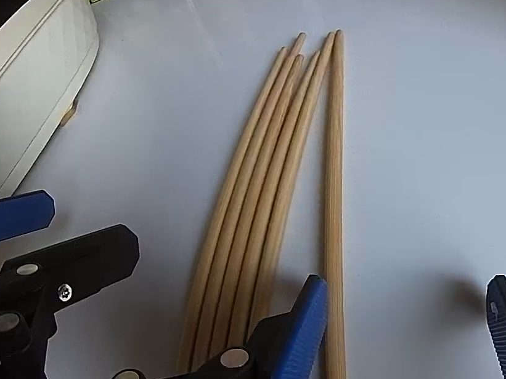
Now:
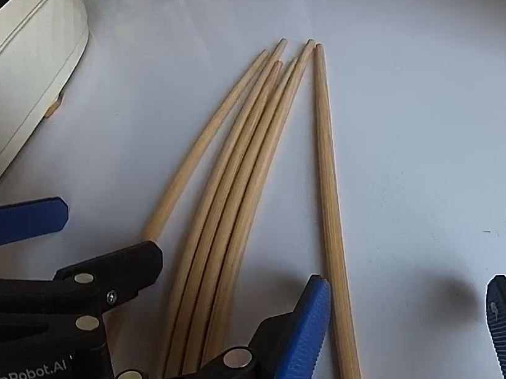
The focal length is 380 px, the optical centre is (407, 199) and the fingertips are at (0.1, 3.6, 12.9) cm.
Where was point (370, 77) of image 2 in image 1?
[389, 67]
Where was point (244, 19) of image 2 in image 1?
[256, 17]
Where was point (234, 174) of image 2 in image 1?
[251, 172]
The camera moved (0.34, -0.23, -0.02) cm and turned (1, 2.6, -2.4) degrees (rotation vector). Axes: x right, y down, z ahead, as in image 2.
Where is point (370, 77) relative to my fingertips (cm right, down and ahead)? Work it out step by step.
In image 1: (389, 67)
Lens distortion: small
With the camera's turn undone = (389, 67) rotated by (-1, -2.6, 2.4) degrees = (377, 73)
Shift in x = 377 - 370 = 7 px, too small to triangulate
Estimated depth: about 18.8 cm
Right of the camera: about -2.0 cm
Down from the camera: about -6.3 cm
From the fingertips = (right, down, depth) - fingertips = (-2.0, -6.3, 18.8) - (0.1, 3.6, 12.9) = (-2.1, -9.9, 5.9) cm
If I closed now, would that point be between the fingertips? no
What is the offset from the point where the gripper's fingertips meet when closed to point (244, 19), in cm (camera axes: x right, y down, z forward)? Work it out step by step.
In image 1: (256, 17)
Lens distortion: too large to triangulate
Estimated depth: about 22.6 cm
Right of the camera: about -11.4 cm
Down from the camera: about -12.6 cm
From the fingertips = (right, down, depth) - fingertips = (-11.4, -12.6, 22.6) - (0.1, 3.6, 12.9) = (-11.5, -16.2, 9.7) cm
If I closed now, would that point be between the fingertips? no
